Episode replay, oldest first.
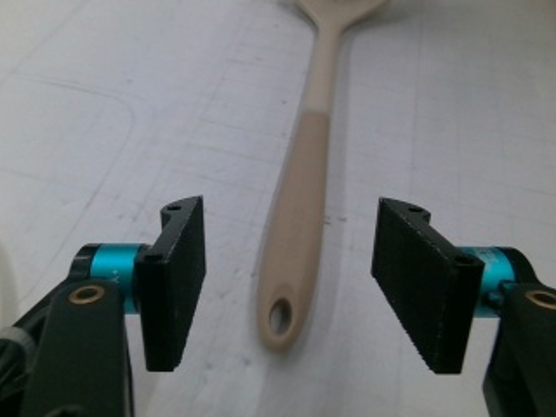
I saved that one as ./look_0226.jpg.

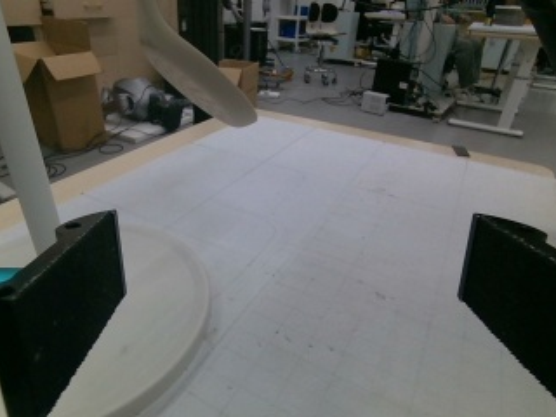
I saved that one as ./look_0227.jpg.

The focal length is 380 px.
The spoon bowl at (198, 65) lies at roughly 24.4 centimeters from the camera.
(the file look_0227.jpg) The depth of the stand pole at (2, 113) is 18.7 centimeters.
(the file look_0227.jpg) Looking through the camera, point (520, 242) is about 7.8 centimeters away.
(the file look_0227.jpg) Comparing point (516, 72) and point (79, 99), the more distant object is point (516, 72).
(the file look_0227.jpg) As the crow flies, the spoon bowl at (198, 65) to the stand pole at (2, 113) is 11.7 centimeters.
